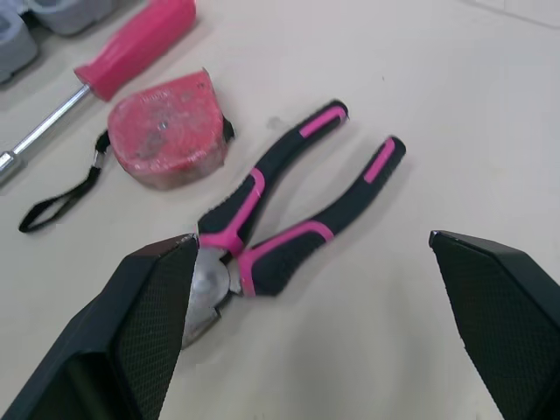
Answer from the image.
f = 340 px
[request] Along the viewing direction, how far away is the spot at (336, 193)?
(A) 4.2 inches
(B) 6.9 inches
(C) 11.4 inches
[reply] B
[request] Tell me the distance from the viewpoint to the spot at (83, 60).
(A) 1.1 inches
(B) 9.1 inches
(C) 2.2 inches
(D) 4.5 inches
[reply] B
[request] Who's farther from the camera here, the spot at (140, 254) or the spot at (104, 35)?
(A) the spot at (140, 254)
(B) the spot at (104, 35)
[reply] B
[request] What's the distance to the spot at (369, 206) from the camera position?
(A) 3.6 inches
(B) 6.4 inches
[reply] B
[request] Where along the depth axis is the spot at (461, 246), counting from the camera?
(A) 5.2 inches
(B) 1.4 inches
(C) 2.1 inches
(D) 3.3 inches
[reply] D
